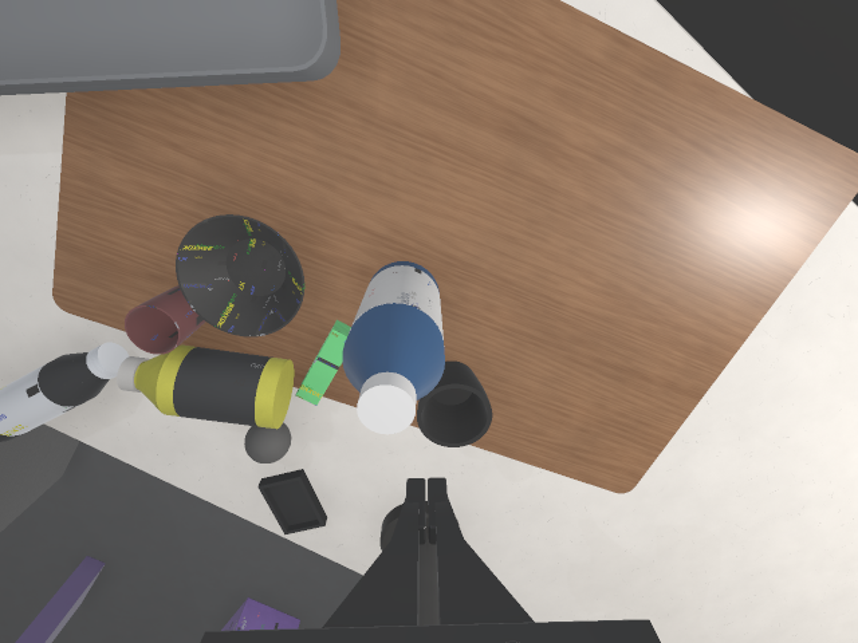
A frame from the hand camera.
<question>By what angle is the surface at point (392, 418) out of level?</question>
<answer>0°</answer>
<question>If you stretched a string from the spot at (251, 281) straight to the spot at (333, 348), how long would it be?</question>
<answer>92mm</answer>
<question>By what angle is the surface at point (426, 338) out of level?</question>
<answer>62°</answer>
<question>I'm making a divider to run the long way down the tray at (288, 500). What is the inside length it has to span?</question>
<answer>64mm</answer>
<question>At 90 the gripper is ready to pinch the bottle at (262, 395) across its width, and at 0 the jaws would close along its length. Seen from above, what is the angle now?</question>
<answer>10°</answer>
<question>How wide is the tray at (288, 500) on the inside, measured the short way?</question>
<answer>40mm</answer>
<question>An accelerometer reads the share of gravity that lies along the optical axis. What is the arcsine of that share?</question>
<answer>67°</answer>
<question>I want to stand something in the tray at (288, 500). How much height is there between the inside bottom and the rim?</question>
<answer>8mm</answer>
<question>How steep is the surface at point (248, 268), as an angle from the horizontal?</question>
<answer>0°</answer>
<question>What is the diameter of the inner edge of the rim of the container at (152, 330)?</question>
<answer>39mm</answer>
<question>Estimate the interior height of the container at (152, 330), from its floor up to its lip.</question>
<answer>54mm</answer>
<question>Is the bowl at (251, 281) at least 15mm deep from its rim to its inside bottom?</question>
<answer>yes</answer>
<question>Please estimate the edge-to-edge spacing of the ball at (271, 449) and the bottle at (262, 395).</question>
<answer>11mm</answer>
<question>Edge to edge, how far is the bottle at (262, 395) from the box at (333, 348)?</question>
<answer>8mm</answer>
